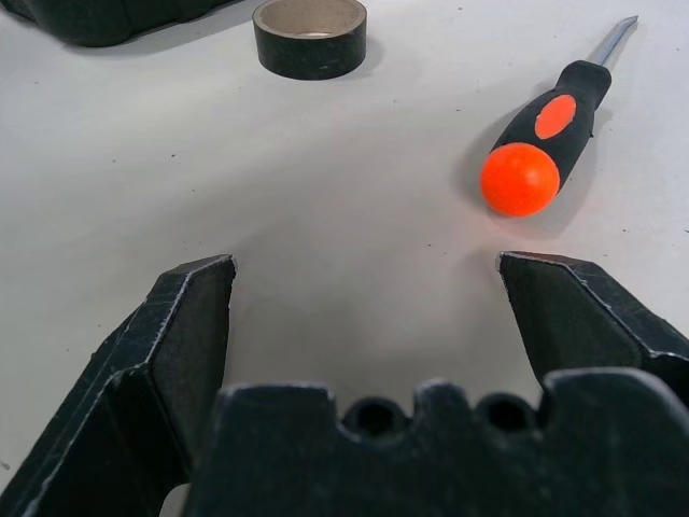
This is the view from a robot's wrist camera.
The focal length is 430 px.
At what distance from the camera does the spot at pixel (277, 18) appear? 18.7 cm.
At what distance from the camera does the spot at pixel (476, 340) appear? 10.0 cm.
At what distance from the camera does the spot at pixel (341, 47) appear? 16.6 cm.
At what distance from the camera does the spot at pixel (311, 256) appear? 11.6 cm.
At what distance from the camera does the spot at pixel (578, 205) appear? 13.2 cm.
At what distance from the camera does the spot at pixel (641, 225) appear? 12.7 cm.
